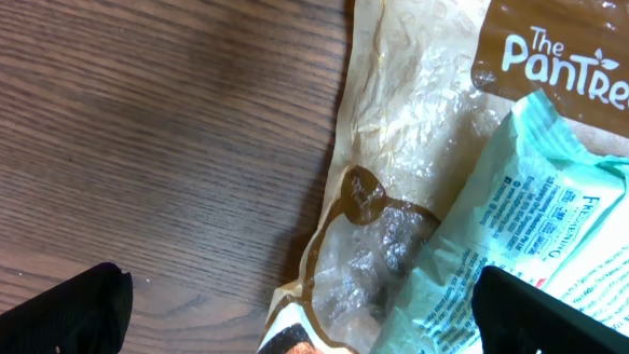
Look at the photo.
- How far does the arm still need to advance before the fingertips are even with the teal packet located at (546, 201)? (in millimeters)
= 7
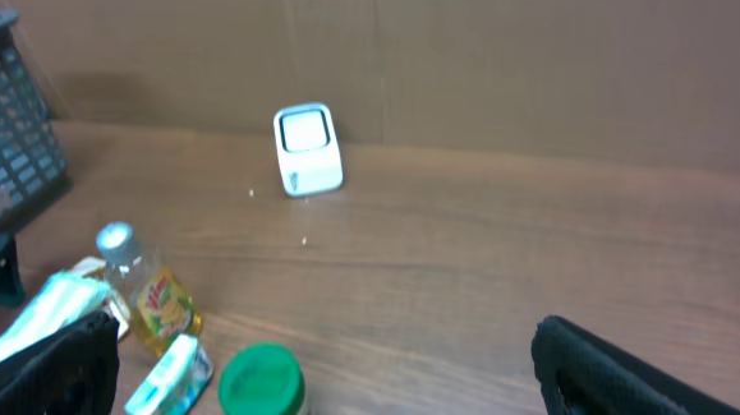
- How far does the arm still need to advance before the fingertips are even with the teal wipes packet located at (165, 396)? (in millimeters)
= 179
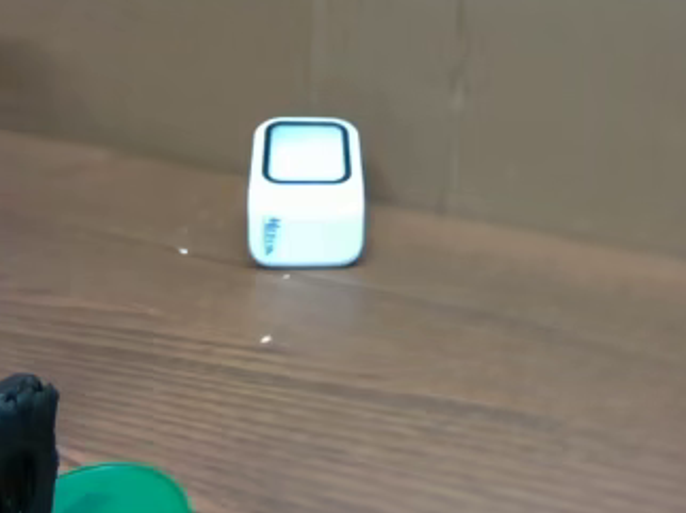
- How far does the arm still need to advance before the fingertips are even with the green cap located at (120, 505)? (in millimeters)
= 88
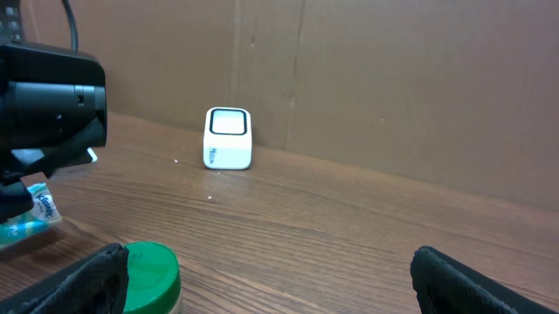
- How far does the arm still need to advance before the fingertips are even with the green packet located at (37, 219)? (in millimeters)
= 165
